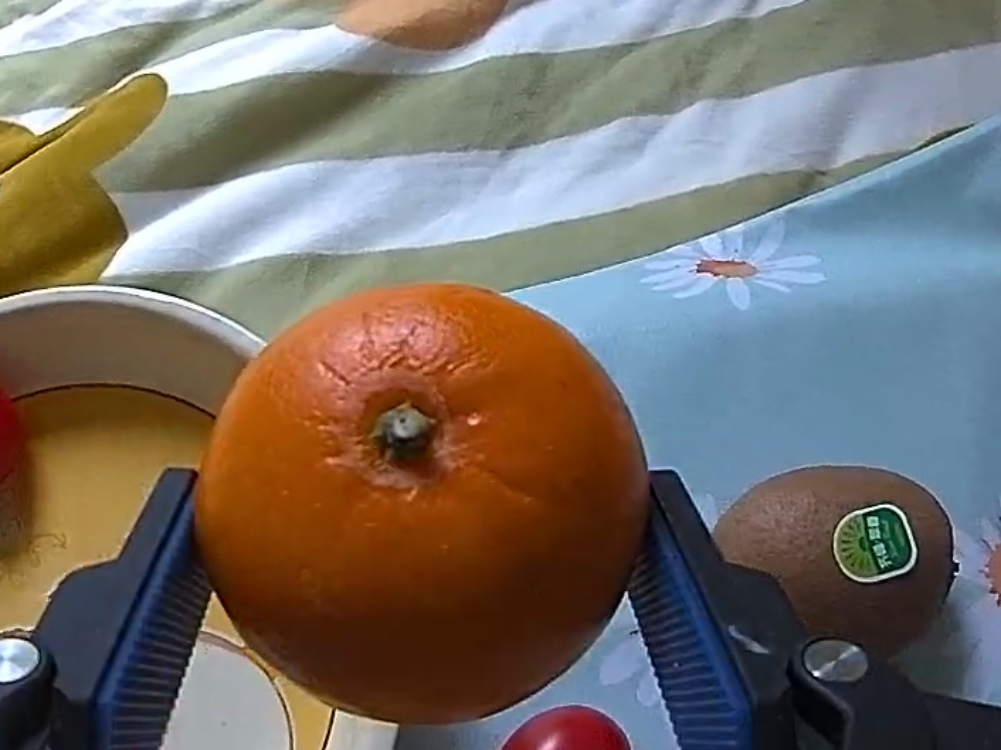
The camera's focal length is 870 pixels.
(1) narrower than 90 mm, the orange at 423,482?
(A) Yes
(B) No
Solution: A
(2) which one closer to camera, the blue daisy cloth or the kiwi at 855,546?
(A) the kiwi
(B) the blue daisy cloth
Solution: A
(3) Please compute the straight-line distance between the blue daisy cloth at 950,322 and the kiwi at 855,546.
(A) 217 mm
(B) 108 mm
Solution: B
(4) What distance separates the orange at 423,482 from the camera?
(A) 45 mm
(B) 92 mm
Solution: B
